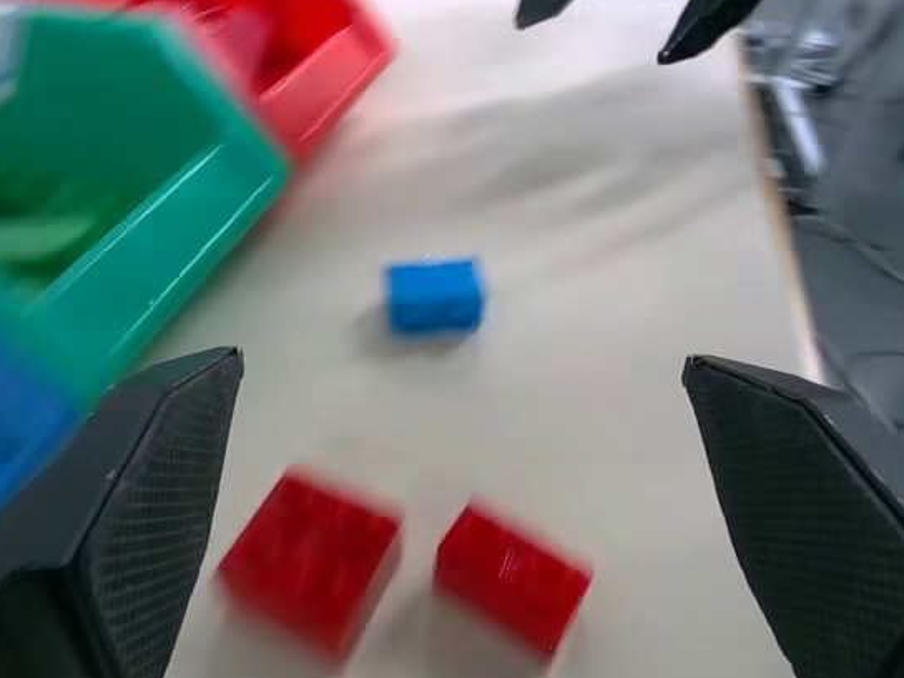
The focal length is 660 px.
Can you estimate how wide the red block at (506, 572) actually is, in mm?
34mm, roughly.
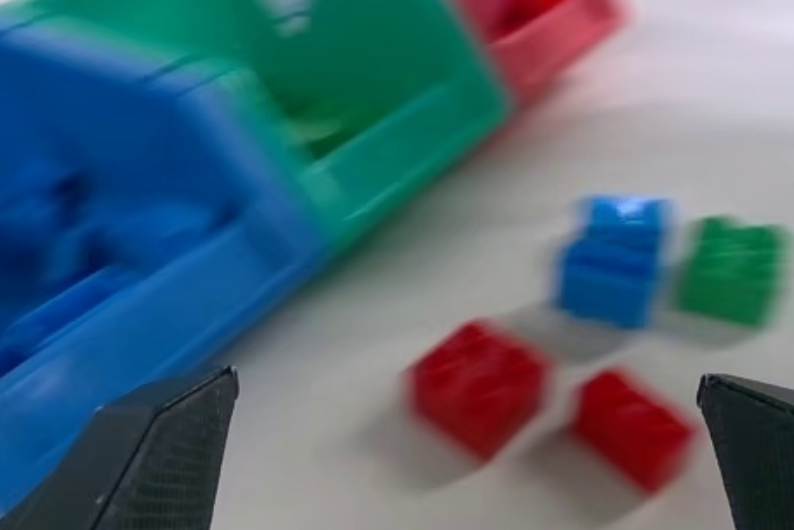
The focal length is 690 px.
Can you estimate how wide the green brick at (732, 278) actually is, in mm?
33mm, roughly.
